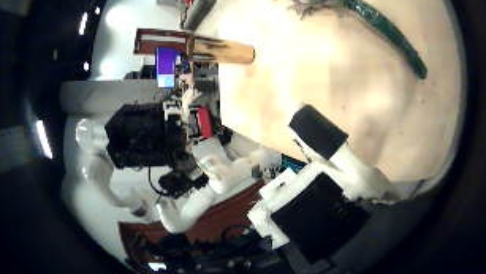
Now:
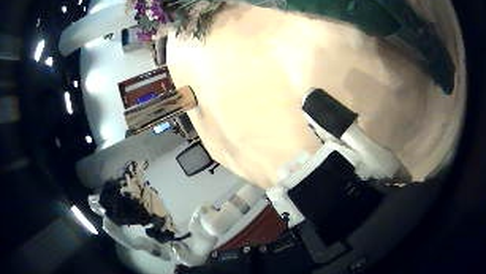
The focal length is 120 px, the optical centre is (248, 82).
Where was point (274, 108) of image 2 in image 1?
[343, 68]
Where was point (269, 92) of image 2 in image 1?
[344, 58]
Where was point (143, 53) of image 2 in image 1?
[173, 11]
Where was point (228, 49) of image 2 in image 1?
[324, 28]
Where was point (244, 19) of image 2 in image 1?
[343, 18]
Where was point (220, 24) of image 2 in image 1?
[324, 13]
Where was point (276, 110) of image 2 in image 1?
[343, 69]
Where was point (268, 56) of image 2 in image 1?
[350, 40]
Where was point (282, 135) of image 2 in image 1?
[341, 87]
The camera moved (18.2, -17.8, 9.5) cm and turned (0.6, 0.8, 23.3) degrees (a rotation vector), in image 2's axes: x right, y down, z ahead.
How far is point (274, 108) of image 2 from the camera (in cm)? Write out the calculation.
Same point in image 1: (343, 68)
Lens distortion: too large to triangulate
Depth ≈ 18.7 cm
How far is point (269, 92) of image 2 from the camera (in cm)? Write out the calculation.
Same point in image 1: (344, 58)
Lens distortion: too large to triangulate
Depth ≈ 18.4 cm
